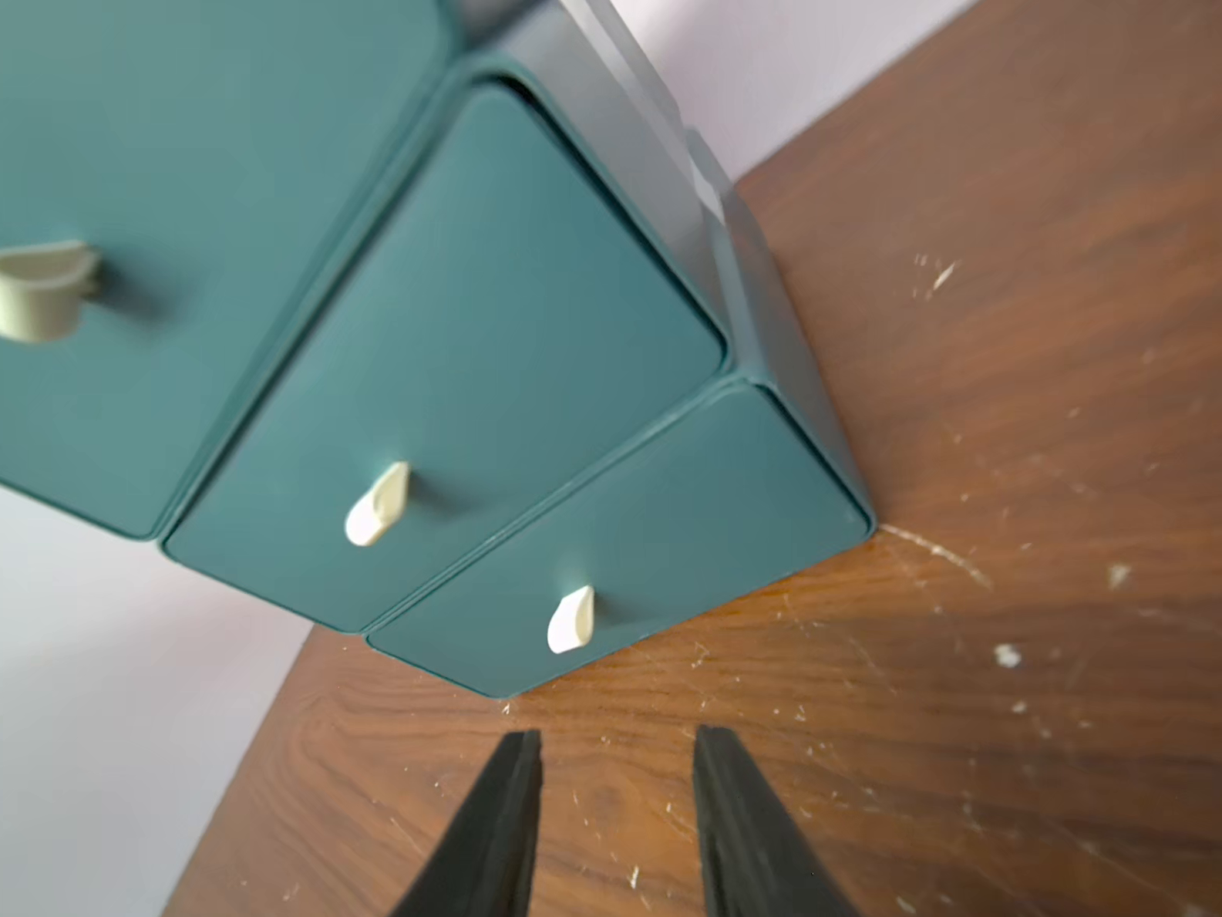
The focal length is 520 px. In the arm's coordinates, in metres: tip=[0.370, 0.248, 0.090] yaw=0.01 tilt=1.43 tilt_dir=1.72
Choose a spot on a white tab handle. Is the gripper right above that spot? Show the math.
White tab handle: pixel (376, 504)
Where the gripper would land: (813, 867)
Offset right in the image ≈ -0.036 m
Offset up in the image ≈ 0.056 m
Image right, in the arm's axes = (cos(yaw), sin(yaw)) = (cos(0.01), sin(0.01)) = (1.000, 0.010)
Image up, in the arm's axes = (-sin(yaw), cos(yaw)) = (-0.010, 1.000)
Move = offset right * image right + offset up * image up = -0.036 * (1.000, 0.010) + 0.056 * (-0.010, 1.000) = (-0.037, 0.056) m
New position = tip + move = (0.370, 0.248) + (-0.037, 0.056) = (0.333, 0.304) m
Length of the move = sqrt((-0.037)^2 + 0.056^2) = 0.067 m
Lined up (within 0.02 m)? 0.067 >= 0.02, so no
